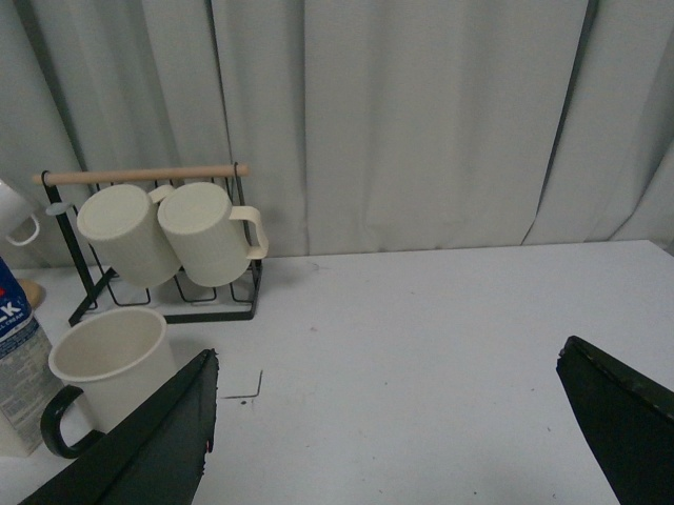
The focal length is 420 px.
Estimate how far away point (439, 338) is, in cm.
48.0
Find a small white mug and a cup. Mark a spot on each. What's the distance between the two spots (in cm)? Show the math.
Small white mug: at (118, 223), depth ≈ 41.4 cm
Cup: at (200, 221), depth ≈ 41.7 cm
Difference in the image plane ≈ 8.1 cm
Depth difference = 41.7 - 41.4 = 0.3 cm
Straight-line distance = sqrt(difference in the image plane^2 + depth difference^2) = sqrt(8.1^2 + 0.3^2) = 8.1 cm
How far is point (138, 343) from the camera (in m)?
0.411
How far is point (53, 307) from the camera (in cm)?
55.0
